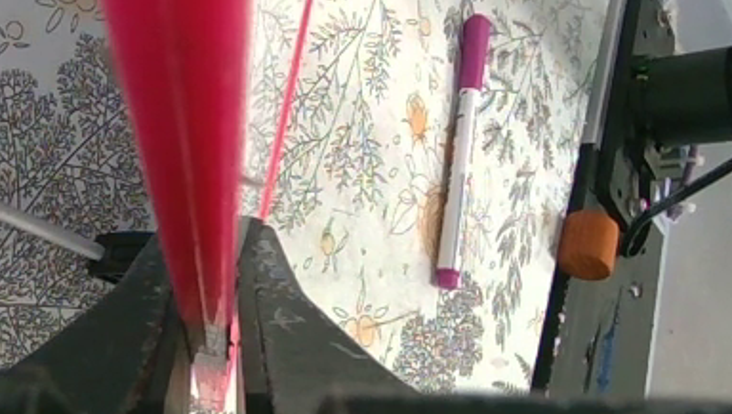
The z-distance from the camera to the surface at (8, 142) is 218 millimeters.
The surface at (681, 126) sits 583 millimeters from the camera.
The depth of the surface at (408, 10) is 393 millimeters.
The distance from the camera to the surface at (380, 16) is 372 millimeters.
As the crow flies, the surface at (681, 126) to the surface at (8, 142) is 478 millimeters.
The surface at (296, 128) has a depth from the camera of 321 millimeters.
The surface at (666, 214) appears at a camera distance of 644 millimeters.
